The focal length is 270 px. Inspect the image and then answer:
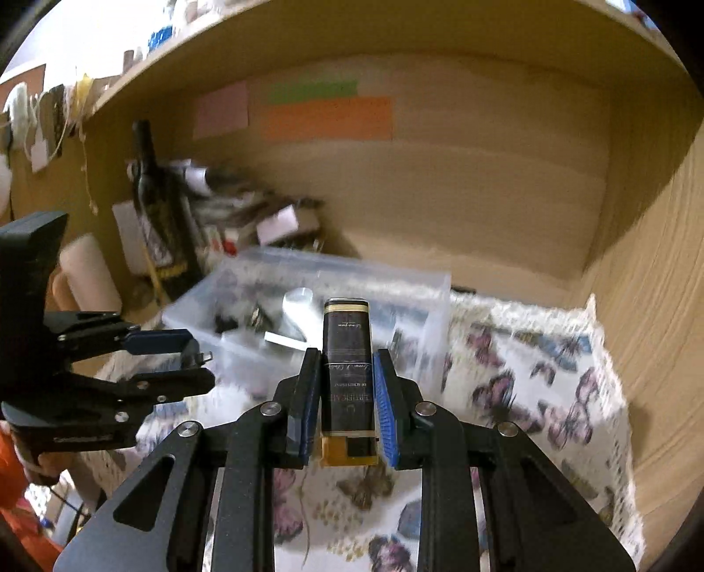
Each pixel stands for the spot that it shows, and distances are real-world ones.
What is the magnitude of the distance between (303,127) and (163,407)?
0.410 metres

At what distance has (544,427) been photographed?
0.588ft

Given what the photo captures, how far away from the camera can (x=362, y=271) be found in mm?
306

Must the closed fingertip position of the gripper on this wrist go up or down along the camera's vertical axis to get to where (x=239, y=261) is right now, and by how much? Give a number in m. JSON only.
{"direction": "up", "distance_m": 0.074}

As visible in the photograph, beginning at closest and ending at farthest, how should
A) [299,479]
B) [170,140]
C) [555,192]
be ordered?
1. [299,479]
2. [555,192]
3. [170,140]

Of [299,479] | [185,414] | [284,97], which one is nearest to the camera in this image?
[299,479]

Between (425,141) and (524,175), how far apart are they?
14.1 centimetres

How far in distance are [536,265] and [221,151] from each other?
0.565m

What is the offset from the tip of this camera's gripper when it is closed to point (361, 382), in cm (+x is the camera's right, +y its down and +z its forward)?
(0.6, 0.2, -2.0)

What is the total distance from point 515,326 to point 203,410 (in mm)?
367

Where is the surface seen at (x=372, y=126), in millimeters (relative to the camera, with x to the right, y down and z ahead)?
(38, -223, 319)

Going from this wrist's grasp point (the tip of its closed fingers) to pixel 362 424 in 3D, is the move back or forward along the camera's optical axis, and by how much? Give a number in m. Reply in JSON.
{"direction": "back", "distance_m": 0.030}

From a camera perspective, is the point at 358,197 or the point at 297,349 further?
the point at 358,197

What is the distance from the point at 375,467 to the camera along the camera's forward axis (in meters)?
0.178

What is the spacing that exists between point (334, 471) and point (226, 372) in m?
0.136

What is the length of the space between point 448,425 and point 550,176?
14.18 inches

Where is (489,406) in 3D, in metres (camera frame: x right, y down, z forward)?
(0.136, 0.108, 0.212)

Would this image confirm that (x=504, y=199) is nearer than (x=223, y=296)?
Yes

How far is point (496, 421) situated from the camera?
0.198 meters

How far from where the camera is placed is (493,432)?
0.066 meters

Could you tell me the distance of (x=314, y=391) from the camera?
0.305 feet

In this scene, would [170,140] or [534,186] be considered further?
[170,140]

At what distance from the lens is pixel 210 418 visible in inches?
8.42

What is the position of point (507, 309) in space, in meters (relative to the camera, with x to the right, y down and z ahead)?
(0.213, 0.023, 0.309)

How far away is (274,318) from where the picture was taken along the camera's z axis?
1.090 feet

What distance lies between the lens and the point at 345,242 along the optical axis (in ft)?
1.426

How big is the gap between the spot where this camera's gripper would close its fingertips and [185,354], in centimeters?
12.8
